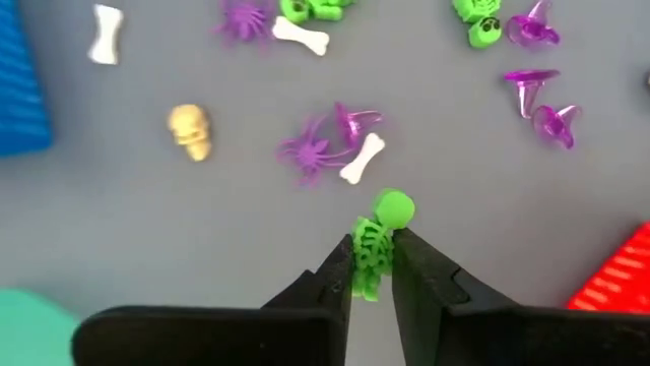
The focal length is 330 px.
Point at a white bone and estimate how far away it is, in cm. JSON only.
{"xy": [362, 159], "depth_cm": 15.4}
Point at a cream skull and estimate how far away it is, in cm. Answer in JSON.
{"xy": [191, 131], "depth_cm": 14.5}
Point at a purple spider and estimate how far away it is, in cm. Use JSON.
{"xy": [308, 154], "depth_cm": 15.4}
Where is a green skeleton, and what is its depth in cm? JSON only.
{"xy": [371, 253], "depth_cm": 9.9}
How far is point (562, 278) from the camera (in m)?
0.17
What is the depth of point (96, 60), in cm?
14.6
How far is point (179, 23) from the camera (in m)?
0.15
